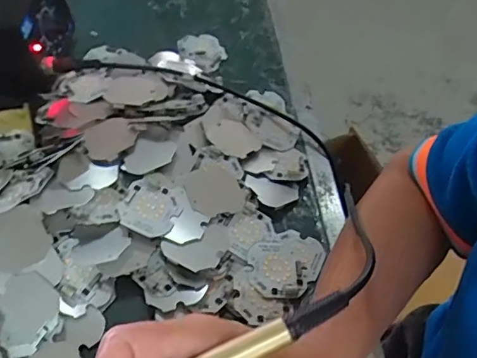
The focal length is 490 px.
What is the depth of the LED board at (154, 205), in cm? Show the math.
Edges: (162, 175), (131, 230)
Real size: about 5.1 cm
Apparent size = sqrt((162 - 131)^2 + (230 - 175)^2) = 63 px
Depth = focal length * real size / apparent size = 490 * 5.1 / 63 = 39.7 cm
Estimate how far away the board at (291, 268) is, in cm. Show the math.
Edges: (246, 259), (324, 259)
Real size: about 6.3 cm
Apparent size = 324 - 246 = 78 px
Depth = focal length * real size / apparent size = 490 * 6.3 / 78 = 39.6 cm
